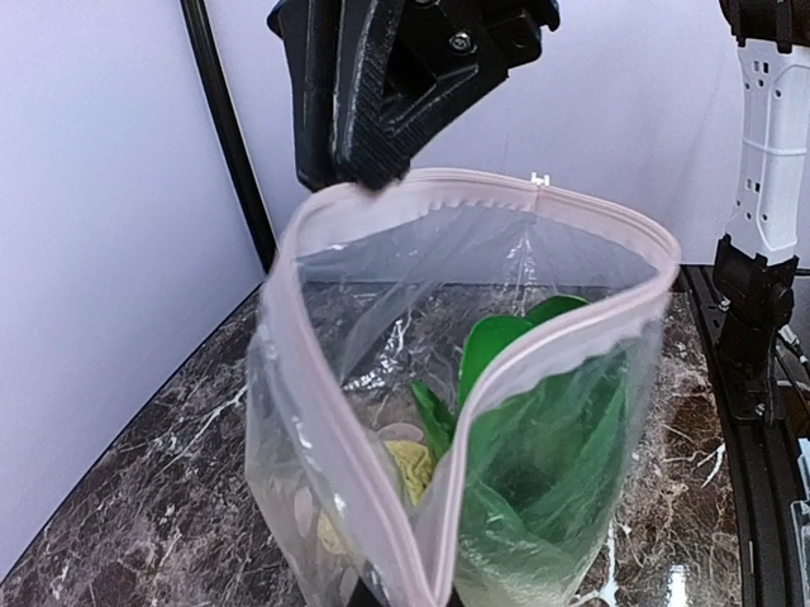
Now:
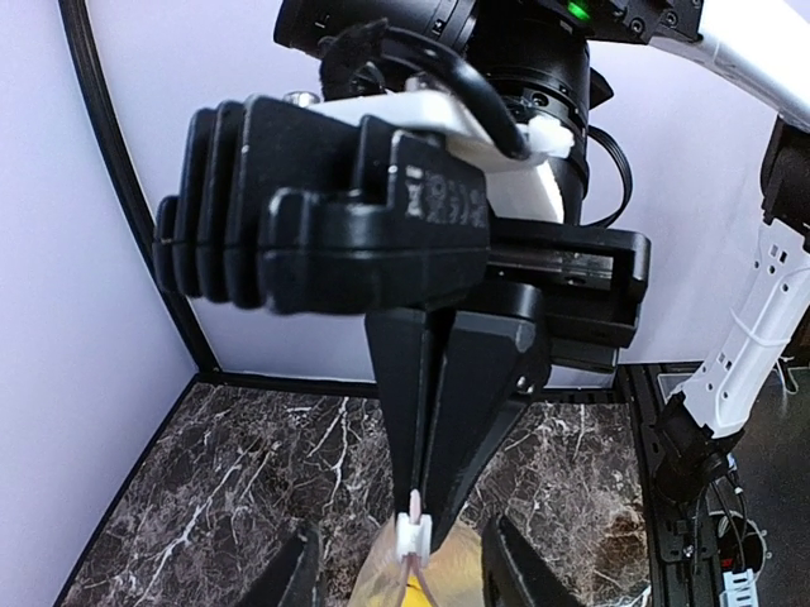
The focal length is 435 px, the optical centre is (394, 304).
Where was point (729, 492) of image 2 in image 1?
[794, 364]
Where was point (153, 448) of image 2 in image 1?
[216, 333]
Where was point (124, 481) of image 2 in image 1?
[183, 362]
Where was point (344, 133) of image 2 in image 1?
moved
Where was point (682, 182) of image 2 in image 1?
[716, 76]
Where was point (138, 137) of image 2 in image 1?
[231, 51]
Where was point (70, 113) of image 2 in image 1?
[171, 26]
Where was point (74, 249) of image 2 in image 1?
[165, 137]
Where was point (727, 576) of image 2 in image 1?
[802, 441]
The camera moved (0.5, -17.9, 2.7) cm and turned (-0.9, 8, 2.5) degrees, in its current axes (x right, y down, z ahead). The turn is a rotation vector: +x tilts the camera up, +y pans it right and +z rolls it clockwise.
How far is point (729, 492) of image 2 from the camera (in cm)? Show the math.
Match in image 1: (794, 364)
Lens distortion: too large to triangulate
Estimated depth ≈ 37.6 cm
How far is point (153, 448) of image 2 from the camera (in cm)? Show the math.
Match in image 1: (216, 333)
Lens distortion: too large to triangulate
Estimated depth ≈ 59.3 cm
